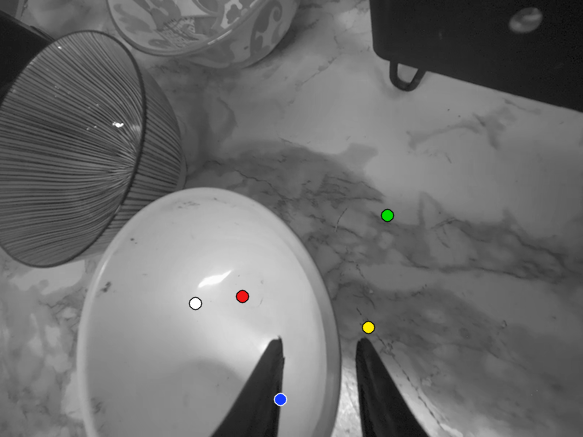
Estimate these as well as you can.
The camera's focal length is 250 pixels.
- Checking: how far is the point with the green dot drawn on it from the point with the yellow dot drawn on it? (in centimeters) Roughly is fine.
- 6 centimeters.
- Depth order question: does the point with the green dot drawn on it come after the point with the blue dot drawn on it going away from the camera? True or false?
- True.
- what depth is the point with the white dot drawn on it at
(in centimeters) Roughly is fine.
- 15 centimeters.
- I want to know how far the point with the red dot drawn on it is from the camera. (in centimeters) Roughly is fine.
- 15 centimeters.
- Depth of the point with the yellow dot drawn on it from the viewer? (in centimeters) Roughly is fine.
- 13 centimeters.
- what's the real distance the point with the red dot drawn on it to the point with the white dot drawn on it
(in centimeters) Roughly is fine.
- 3 centimeters.
